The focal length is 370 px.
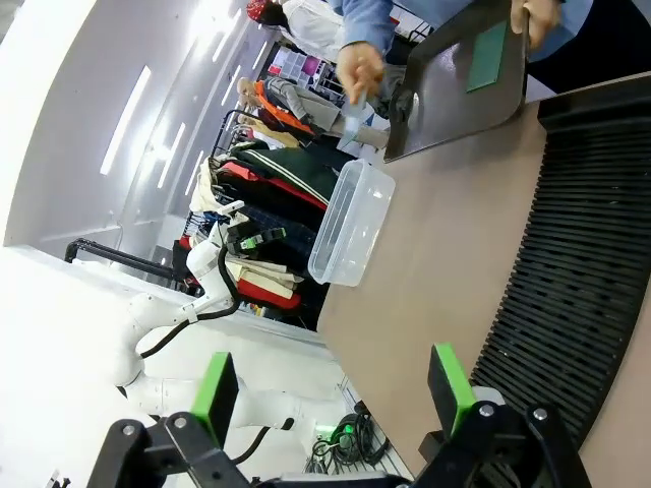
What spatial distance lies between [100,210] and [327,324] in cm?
306.2

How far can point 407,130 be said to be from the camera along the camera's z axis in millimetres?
741

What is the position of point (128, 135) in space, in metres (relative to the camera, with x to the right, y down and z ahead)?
(-1.956, -1.154, 3.159)

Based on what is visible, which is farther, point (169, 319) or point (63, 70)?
point (63, 70)

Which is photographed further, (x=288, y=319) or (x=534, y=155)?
(x=288, y=319)

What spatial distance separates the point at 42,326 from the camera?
67.00 inches

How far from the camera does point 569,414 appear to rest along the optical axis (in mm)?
264

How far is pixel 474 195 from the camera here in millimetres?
572

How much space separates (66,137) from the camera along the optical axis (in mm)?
2005

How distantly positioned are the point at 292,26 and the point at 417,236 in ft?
6.90

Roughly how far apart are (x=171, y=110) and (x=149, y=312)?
4.05 meters

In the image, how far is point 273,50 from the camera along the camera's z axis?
660.6cm

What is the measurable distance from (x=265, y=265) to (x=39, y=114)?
5.494 feet

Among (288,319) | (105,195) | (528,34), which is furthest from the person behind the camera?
(105,195)

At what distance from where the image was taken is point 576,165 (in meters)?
0.35

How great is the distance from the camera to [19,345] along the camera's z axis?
5.477 feet

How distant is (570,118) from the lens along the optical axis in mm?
355

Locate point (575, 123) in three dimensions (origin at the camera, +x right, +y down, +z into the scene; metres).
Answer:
(0.302, -0.156, 0.355)

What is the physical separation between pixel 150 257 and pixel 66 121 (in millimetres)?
4139

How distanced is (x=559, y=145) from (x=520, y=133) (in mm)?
114

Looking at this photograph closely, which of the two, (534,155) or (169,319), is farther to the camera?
(169,319)

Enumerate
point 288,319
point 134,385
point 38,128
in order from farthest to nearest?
point 288,319 → point 38,128 → point 134,385

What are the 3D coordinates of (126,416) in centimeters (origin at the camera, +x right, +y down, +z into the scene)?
(-123.1, 101.2, 188.1)
